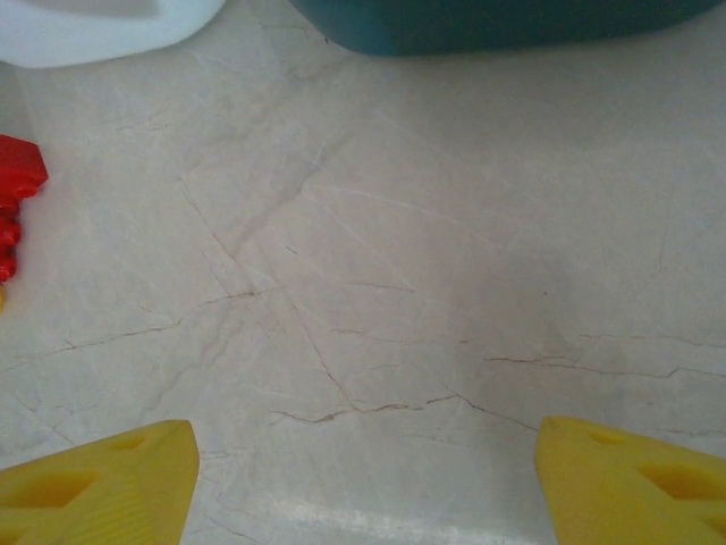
Q1. Which way, right or left, should the white container at [43, 33] be pushed, as seen from the camera, to bring it to the middle of the picture?
A1. Right.

Q2. If the camera turned away from the white container at [43, 33] by mistake, from which edge of the view would the white container at [43, 33] leave, left or right?
A2. Left.

